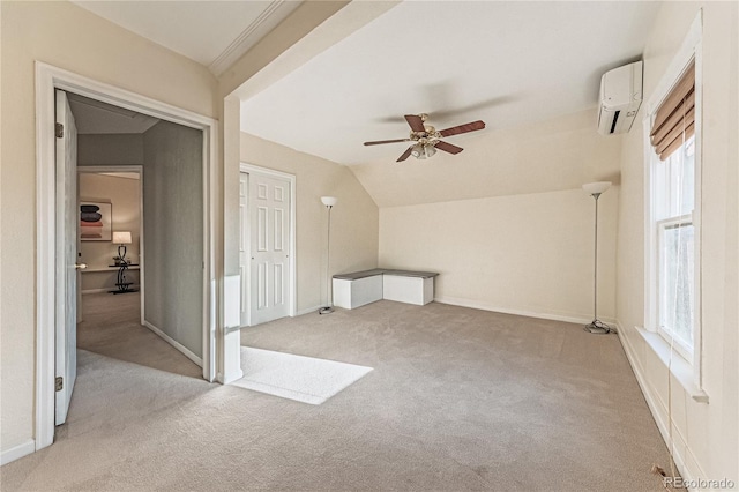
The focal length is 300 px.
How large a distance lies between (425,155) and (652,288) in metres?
2.28

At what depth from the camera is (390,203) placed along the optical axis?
19.9 feet

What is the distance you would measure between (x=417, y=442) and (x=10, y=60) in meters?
3.00

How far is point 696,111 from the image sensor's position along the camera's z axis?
130 centimetres

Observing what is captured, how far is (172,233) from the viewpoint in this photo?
3174mm

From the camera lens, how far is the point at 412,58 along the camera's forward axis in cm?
226

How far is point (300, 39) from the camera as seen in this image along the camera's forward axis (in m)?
1.74

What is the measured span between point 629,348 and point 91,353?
206 inches

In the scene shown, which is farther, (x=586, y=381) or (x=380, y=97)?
(x=380, y=97)

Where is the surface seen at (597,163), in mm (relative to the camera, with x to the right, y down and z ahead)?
(2937, -1063, 3820)

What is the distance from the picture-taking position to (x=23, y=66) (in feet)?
5.20

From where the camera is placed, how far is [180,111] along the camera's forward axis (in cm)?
222

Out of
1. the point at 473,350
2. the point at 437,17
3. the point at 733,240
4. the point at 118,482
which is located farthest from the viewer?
the point at 473,350

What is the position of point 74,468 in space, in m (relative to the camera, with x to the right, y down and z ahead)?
(-1.49, 1.12, 1.50)

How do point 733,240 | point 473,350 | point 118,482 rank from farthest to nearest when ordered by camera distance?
point 473,350
point 118,482
point 733,240

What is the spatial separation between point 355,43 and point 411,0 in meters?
0.51

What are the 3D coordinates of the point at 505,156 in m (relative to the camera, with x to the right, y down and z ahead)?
(1.90, -1.25, 4.15)

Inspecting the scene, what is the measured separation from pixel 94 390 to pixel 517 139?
16.3 ft

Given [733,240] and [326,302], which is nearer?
[733,240]

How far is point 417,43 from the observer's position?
2.09m

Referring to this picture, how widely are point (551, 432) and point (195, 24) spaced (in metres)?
3.40

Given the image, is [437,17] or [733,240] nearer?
[733,240]

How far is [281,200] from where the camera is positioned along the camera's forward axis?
4.34 m
